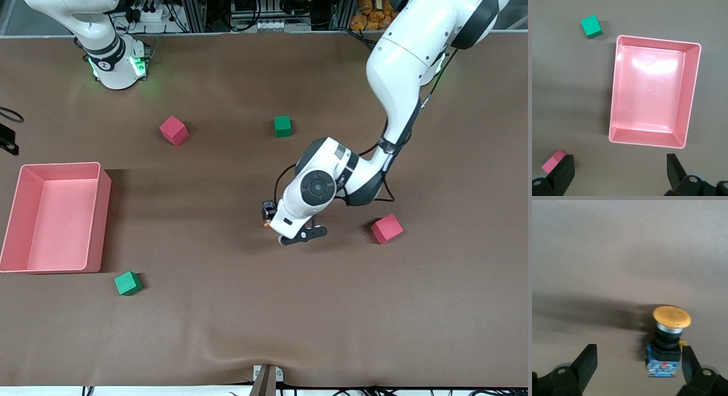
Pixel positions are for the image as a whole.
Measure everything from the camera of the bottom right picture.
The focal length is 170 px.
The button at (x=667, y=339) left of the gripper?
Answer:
no
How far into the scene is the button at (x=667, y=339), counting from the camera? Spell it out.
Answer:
seventeen centimetres
